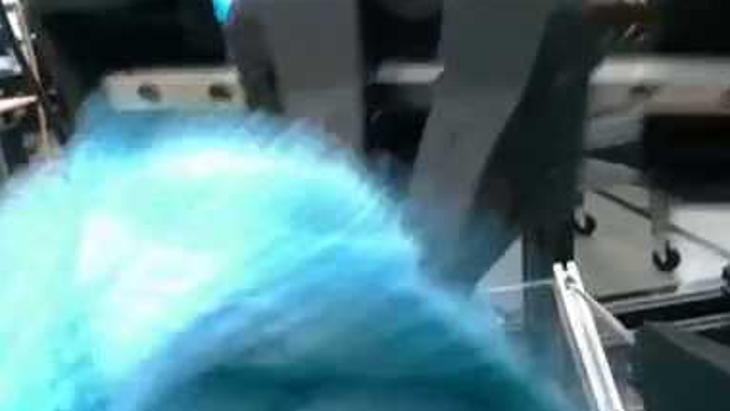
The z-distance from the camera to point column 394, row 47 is 5.5 in.
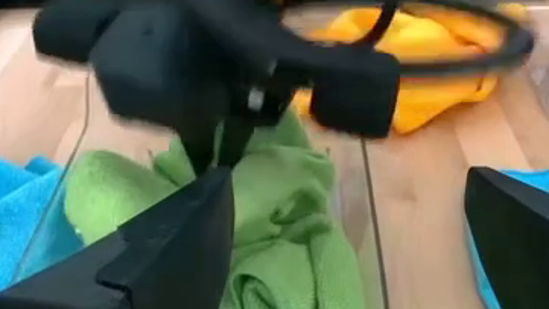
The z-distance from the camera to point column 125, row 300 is 2.4 in.
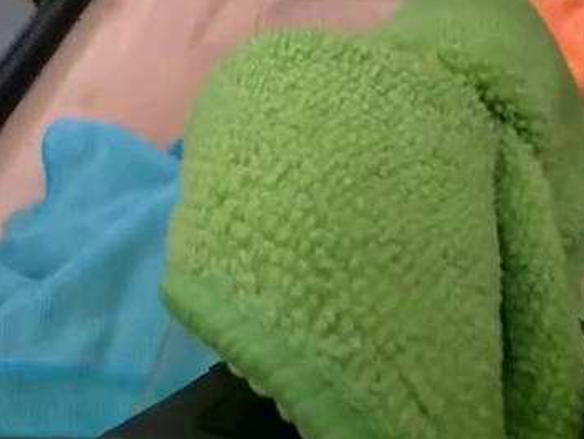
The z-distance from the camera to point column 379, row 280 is 2.6 in.
